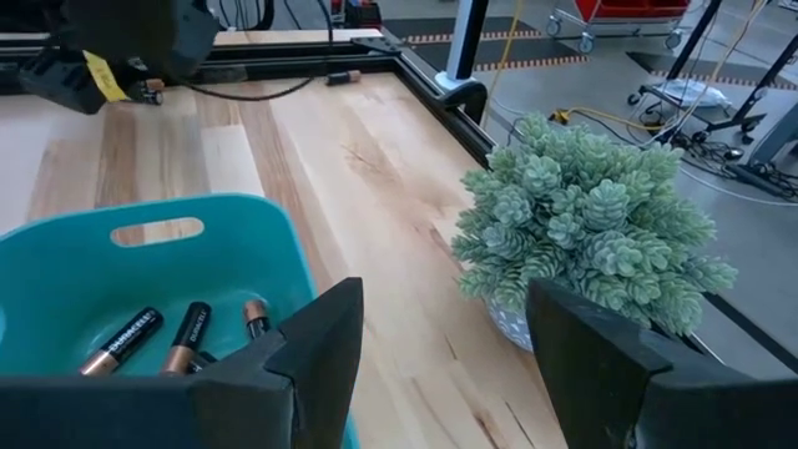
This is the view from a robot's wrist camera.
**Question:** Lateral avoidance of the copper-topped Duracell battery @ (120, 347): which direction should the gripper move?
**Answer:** Right

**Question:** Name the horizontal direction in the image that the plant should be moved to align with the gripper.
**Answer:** Left

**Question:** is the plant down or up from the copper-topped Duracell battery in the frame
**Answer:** Up

